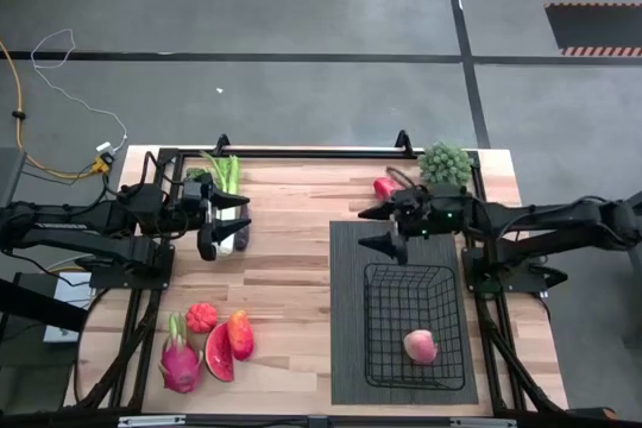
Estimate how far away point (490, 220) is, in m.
0.748
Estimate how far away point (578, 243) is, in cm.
76.6
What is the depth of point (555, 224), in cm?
70.8
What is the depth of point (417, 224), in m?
0.781
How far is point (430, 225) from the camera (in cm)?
77.6
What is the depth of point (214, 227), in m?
0.714
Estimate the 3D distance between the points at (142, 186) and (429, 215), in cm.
55.7
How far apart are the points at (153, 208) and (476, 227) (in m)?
0.612
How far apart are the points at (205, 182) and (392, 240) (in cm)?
40.1
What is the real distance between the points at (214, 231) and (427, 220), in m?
0.422
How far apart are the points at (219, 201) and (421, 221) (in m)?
0.418
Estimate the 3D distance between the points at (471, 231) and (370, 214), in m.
0.216
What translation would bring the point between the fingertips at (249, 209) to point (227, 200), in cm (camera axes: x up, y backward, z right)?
2.0, -0.8, -4.6
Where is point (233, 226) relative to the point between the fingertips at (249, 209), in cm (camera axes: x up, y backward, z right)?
-3.3, 2.8, -2.6
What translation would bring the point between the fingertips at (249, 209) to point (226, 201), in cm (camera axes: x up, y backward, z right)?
1.7, -1.1, -4.9
